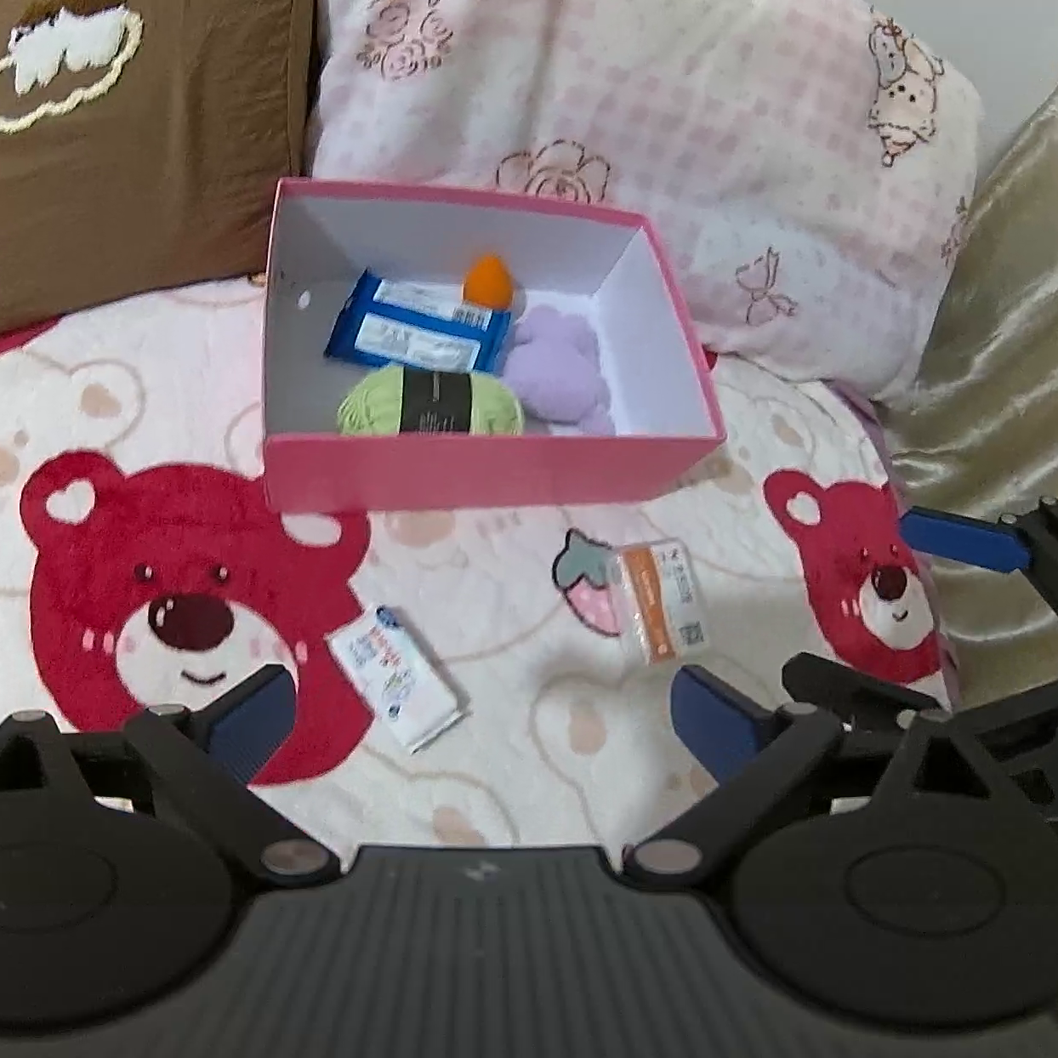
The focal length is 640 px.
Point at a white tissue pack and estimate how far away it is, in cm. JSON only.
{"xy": [400, 677], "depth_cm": 36.5}
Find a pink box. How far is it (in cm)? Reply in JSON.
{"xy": [486, 473], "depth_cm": 38.3}
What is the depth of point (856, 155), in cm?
41.0
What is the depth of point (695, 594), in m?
0.421
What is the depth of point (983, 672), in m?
0.645
